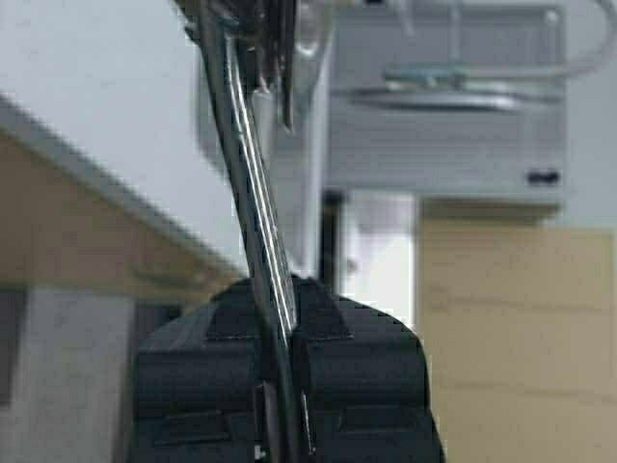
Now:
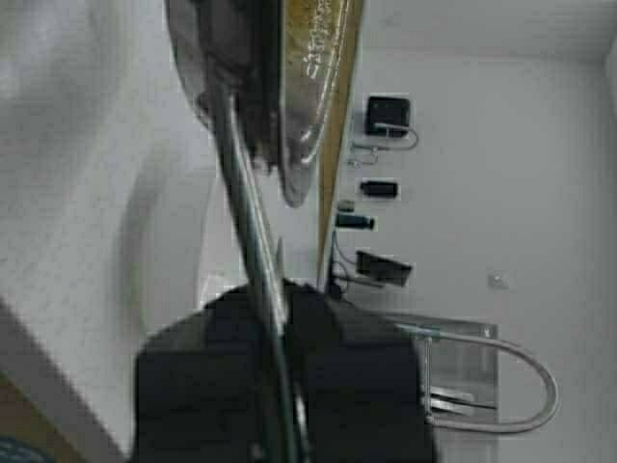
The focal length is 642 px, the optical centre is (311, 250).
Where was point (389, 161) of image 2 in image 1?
out of view
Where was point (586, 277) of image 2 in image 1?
out of view
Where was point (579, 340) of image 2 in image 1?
out of view
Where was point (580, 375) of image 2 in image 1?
out of view
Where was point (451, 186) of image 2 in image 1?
out of view
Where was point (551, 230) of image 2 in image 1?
out of view
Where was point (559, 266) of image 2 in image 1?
out of view
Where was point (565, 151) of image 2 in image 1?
out of view
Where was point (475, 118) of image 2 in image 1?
out of view
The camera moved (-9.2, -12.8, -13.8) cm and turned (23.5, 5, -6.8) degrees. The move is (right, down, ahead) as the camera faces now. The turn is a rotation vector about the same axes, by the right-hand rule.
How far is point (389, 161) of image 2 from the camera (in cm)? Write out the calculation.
In image 1: out of view, so can't triangulate
Estimated depth: about 429.1 cm
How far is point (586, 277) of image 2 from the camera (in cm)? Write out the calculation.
In image 1: out of view, so can't triangulate
Estimated depth: about 394.3 cm
